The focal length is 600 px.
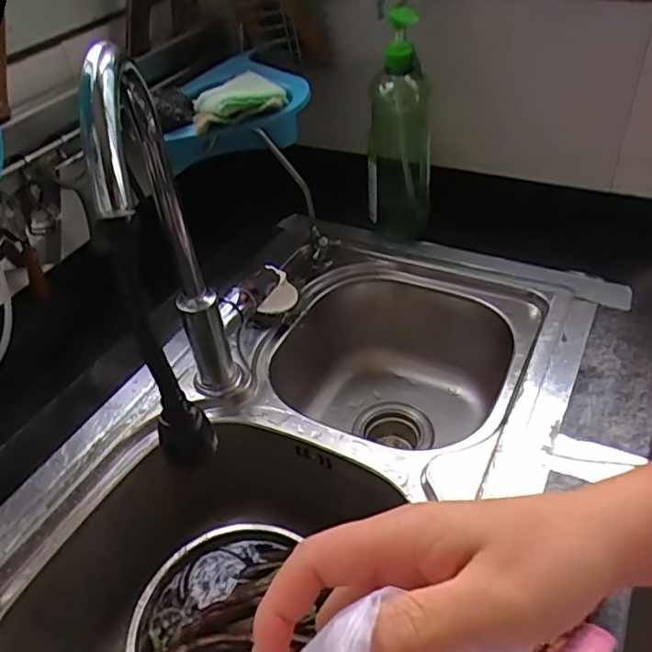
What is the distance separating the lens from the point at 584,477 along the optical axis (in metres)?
0.562

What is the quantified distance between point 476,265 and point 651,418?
0.305 m

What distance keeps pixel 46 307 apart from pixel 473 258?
564mm

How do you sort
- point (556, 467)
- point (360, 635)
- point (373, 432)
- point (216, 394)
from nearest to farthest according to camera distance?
point (360, 635), point (556, 467), point (216, 394), point (373, 432)

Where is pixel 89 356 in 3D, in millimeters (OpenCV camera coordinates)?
(-304, 39, 771)

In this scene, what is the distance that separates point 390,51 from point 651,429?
53.5 centimetres

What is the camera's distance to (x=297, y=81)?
0.730 metres

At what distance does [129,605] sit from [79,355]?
307 millimetres

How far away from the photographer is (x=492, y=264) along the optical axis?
0.813m

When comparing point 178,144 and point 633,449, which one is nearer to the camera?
point 633,449

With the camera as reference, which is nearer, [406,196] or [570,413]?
[570,413]

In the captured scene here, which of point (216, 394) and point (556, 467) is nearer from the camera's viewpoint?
point (556, 467)

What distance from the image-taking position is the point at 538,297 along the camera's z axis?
770mm

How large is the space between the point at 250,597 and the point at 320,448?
0.159 metres

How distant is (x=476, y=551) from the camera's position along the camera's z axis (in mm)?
204

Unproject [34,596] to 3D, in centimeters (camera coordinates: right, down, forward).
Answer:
(-28.1, 26.0, 57.8)

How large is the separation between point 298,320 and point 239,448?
18.7 centimetres

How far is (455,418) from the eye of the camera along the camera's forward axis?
84.8 centimetres

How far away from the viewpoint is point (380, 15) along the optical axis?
29.40 inches

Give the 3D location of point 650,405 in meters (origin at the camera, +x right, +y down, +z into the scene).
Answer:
(0.332, 0.081, 0.615)

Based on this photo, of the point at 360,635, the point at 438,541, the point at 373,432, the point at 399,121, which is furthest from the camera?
the point at 373,432

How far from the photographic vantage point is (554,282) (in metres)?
0.775

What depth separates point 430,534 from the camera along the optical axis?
0.693 feet
